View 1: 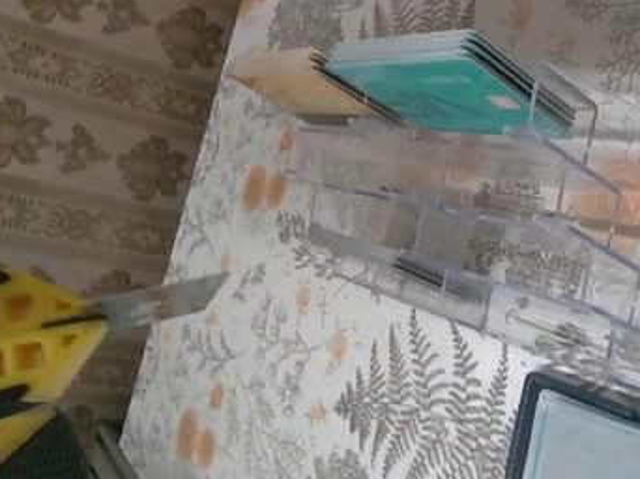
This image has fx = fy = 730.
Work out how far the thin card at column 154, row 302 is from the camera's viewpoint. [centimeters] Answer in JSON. {"result_cm": 33.5}
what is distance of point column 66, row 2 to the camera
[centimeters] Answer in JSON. {"result_cm": 71.4}
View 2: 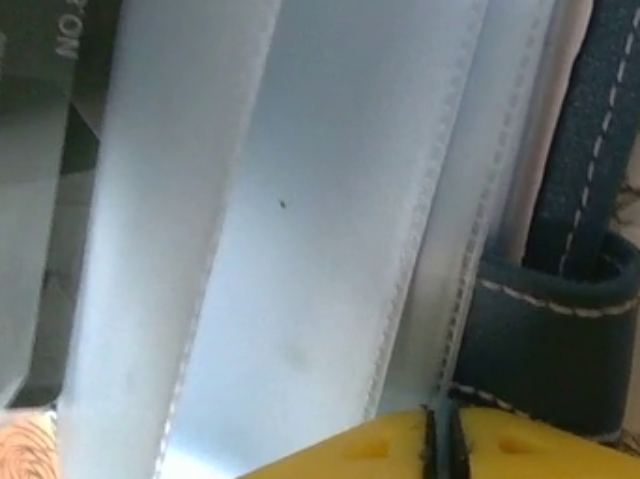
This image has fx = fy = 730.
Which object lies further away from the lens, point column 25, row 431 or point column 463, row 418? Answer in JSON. {"result": "point column 25, row 431"}
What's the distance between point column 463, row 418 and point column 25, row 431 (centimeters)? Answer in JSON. {"result_cm": 9.5}
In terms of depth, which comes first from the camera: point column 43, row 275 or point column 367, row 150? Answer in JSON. {"result": "point column 367, row 150"}
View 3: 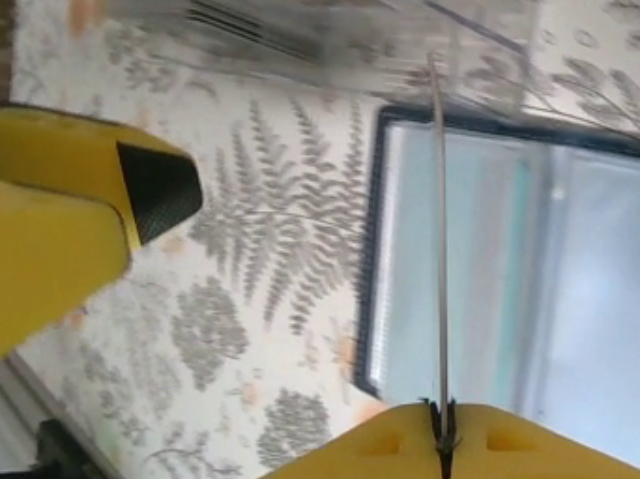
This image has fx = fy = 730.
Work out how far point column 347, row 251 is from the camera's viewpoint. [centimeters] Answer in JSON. {"result_cm": 28.3}
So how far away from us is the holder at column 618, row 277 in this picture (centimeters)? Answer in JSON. {"result_cm": 17.7}
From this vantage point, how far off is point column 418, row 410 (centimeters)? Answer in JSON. {"result_cm": 9.0}
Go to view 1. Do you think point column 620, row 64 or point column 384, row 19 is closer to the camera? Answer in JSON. {"result": "point column 620, row 64"}
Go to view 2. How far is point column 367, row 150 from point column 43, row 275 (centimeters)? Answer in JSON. {"result_cm": 5.8}
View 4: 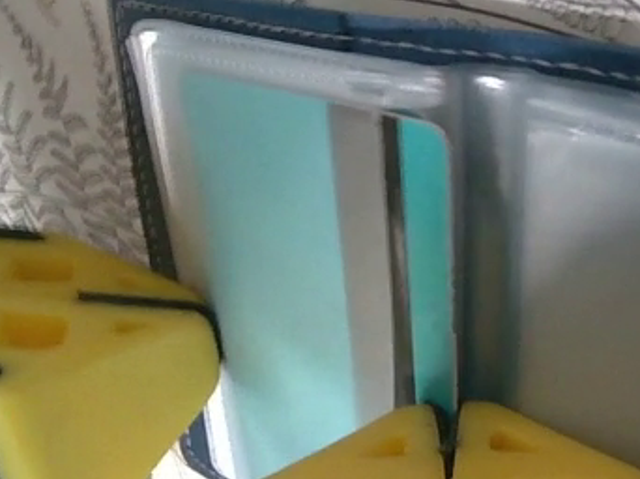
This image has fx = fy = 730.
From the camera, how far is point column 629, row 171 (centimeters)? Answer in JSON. {"result_cm": 7.0}
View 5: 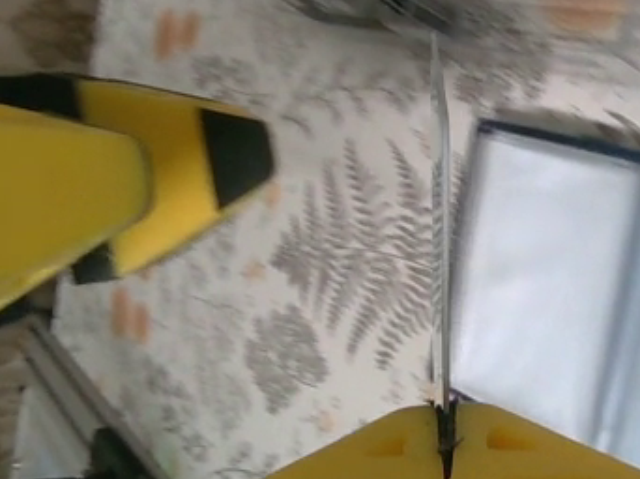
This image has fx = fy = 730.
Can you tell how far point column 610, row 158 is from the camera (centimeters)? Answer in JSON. {"result_cm": 22.0}
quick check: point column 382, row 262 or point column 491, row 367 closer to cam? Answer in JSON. {"result": "point column 491, row 367"}
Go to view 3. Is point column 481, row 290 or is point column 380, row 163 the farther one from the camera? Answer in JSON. {"result": "point column 380, row 163"}
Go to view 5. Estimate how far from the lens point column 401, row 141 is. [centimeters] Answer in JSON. {"result_cm": 31.4}
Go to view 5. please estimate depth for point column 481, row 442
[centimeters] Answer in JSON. {"result_cm": 8.1}
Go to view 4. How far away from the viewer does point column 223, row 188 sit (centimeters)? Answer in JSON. {"result_cm": 12.4}
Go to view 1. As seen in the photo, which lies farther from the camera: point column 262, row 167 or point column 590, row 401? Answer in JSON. {"result": "point column 262, row 167"}
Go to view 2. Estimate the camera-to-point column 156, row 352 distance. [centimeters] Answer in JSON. {"result_cm": 10.8}
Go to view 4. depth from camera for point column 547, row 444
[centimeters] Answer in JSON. {"result_cm": 7.8}
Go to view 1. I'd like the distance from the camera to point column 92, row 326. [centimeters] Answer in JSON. {"result_cm": 31.0}
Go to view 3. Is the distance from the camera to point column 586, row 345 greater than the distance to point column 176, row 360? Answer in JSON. {"result": false}
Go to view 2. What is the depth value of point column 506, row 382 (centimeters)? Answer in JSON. {"result_cm": 8.5}
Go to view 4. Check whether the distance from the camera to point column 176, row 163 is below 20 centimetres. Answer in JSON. {"result": true}
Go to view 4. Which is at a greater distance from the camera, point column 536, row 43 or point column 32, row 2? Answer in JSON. {"result": "point column 32, row 2"}
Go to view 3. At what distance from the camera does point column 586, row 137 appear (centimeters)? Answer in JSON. {"result_cm": 19.2}
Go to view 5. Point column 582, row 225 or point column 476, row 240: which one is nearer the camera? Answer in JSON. {"result": "point column 582, row 225"}
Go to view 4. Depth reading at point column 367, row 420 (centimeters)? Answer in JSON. {"result_cm": 11.5}
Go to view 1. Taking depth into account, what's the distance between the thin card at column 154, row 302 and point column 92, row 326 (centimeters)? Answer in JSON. {"result_cm": 3.2}
